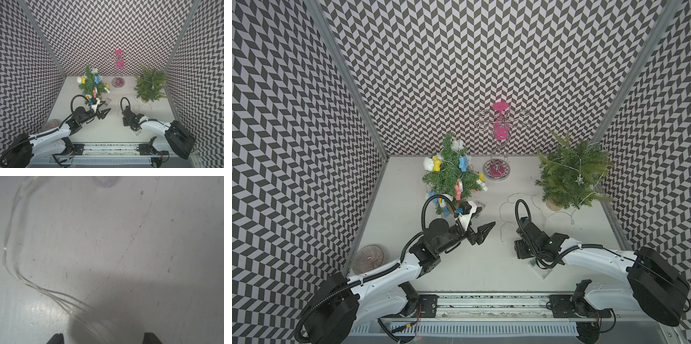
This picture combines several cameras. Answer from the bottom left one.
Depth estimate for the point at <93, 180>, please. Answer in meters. 0.107 m.
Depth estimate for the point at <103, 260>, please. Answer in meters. 0.107 m.
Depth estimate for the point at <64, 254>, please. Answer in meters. 0.103 m.
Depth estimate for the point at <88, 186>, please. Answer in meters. 0.106 m.
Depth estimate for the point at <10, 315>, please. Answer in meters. 0.097 m.
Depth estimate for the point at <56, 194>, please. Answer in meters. 0.104 m.
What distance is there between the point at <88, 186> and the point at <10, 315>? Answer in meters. 0.120 m.
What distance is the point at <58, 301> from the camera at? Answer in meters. 0.102 m.
